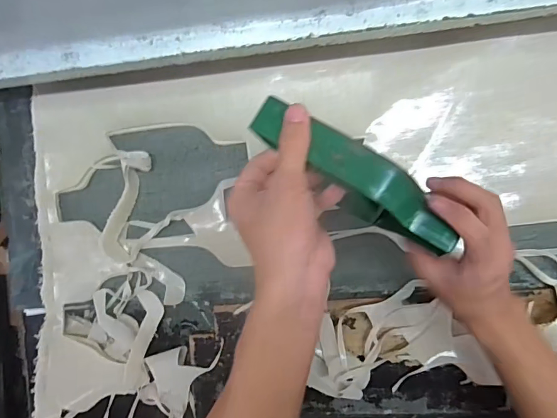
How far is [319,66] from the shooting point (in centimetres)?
51.8

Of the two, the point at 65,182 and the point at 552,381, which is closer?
the point at 552,381

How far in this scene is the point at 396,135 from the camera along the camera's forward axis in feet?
1.671

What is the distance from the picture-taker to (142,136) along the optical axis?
1.789 feet

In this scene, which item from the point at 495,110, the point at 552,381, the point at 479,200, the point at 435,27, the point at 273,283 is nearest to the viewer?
the point at 273,283

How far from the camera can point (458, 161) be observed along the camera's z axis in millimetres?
504

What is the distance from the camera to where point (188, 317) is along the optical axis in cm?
56.2

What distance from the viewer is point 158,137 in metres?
0.544

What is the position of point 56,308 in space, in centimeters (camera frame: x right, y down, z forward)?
(-29.1, 13.0, 53.6)

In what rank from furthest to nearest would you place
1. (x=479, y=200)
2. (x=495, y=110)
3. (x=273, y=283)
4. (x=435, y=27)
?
1. (x=495, y=110)
2. (x=435, y=27)
3. (x=479, y=200)
4. (x=273, y=283)

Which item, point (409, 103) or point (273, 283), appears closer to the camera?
point (273, 283)

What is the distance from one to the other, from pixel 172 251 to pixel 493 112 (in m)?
0.421

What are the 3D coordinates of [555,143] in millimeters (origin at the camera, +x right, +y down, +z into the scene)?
(316, -74, 498)

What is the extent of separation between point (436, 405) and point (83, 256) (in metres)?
0.478

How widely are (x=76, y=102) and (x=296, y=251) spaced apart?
0.392m

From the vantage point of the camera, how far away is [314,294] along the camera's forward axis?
317 millimetres

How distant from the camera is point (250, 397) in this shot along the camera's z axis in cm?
31.1

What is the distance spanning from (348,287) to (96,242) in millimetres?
325

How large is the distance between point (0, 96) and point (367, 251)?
1.766ft

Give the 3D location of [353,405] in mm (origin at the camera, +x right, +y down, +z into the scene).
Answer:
(93, 245, 520)

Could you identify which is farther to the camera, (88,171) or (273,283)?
(88,171)

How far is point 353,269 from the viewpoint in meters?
0.513

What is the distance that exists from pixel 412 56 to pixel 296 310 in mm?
350
